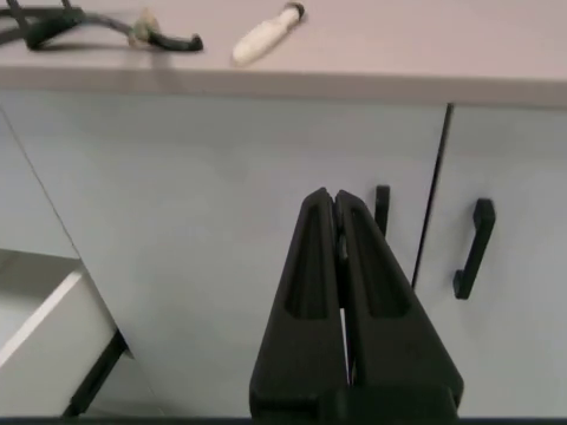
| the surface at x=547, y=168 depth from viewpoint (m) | 0.269 |
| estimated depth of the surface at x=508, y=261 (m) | 0.327 |
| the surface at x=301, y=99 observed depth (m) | 0.278 |
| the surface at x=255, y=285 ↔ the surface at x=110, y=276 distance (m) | 0.188 |
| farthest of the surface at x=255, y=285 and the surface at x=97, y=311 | surface at x=97, y=311 |
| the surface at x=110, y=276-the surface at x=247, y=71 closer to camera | surface at x=247, y=71 |
